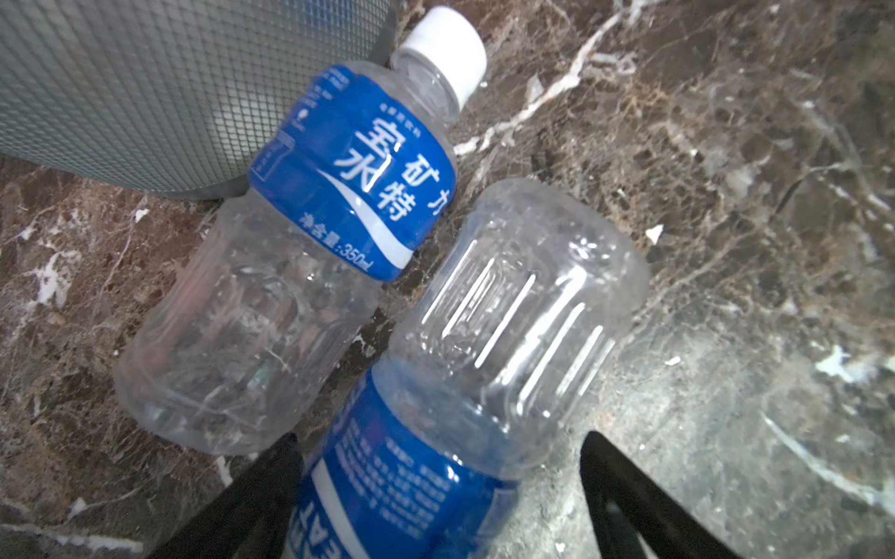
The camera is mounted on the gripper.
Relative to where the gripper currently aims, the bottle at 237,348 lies 0.060 metres to the left and 0.024 metres up.
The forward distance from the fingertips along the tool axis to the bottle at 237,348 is 0.015 metres.
